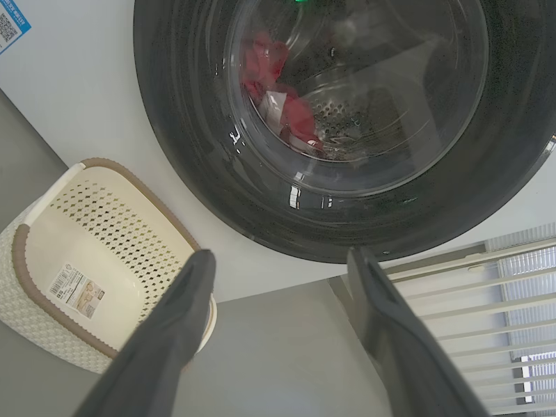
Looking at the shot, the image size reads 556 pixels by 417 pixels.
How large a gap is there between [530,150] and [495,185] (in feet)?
0.167

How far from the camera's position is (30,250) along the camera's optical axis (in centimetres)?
45.8

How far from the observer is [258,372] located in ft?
2.785

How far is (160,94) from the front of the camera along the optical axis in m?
0.386

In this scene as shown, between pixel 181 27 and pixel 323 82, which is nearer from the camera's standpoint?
pixel 181 27

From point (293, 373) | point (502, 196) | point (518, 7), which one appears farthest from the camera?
point (293, 373)

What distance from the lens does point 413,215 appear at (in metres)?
0.423

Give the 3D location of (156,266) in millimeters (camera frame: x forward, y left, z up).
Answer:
(584, 207, -100)

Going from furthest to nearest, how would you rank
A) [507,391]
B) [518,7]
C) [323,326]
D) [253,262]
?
[507,391], [323,326], [253,262], [518,7]

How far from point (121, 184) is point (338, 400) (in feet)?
3.581

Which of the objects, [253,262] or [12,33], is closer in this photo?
[12,33]

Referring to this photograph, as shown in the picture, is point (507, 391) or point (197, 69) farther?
point (507, 391)

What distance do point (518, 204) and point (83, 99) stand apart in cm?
59.2

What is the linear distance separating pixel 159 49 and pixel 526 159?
414 millimetres

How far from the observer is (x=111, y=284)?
1.809 ft

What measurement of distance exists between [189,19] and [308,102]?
0.695 feet

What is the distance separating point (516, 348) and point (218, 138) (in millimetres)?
1831

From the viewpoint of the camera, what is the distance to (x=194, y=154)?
42.2 centimetres

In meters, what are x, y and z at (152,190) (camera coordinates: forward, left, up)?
(0.523, 0.193, 0.028)

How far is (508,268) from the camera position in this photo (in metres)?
1.415

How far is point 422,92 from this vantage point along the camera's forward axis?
43.3 cm

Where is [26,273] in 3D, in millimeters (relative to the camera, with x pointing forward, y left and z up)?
(329, 245, -63)

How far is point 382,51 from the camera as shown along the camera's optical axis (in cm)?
43.3
